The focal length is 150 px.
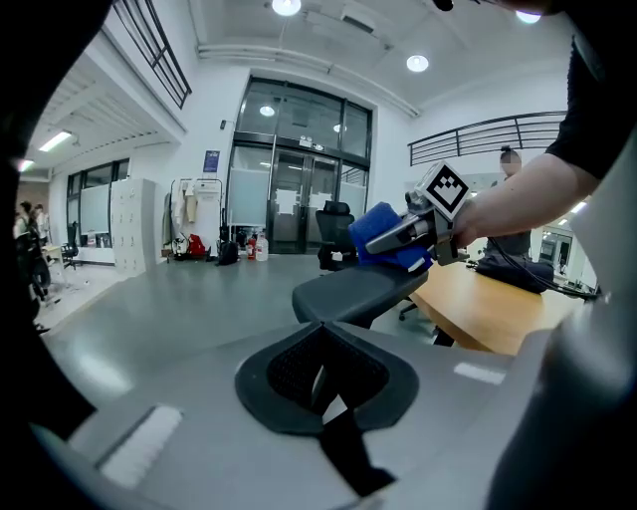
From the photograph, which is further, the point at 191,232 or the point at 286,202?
the point at 286,202

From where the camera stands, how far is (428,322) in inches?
50.77

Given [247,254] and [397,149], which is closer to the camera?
[247,254]

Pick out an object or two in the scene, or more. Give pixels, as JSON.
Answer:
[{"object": "dark padded chair armrest", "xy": [351, 292]}]

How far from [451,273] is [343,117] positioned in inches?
177.79

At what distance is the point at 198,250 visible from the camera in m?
2.290

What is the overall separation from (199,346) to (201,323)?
0.280m

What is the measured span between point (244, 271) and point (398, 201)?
4198 millimetres

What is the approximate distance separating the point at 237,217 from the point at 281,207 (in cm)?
97.7

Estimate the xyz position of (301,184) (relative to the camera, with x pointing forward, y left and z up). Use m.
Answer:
(3.229, 0.460, 1.476)

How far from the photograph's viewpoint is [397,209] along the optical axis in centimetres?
396.0

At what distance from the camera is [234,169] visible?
2.693 m

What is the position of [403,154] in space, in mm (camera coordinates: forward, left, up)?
(3642, -2403, 2780)

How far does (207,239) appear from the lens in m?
2.473

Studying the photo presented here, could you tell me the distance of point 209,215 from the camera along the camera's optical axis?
2410mm

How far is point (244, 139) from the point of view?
2.546 meters

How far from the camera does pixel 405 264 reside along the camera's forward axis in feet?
0.740

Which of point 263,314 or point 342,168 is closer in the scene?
point 263,314
